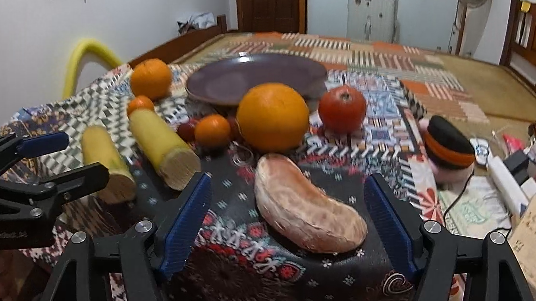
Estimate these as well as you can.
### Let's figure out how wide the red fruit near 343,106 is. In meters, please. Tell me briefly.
The physical width of the red fruit near 343,106 comes out to 0.045 meters.

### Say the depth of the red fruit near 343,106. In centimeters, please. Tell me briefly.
From where the picture was taken, the red fruit near 343,106 is about 22.3 centimeters away.

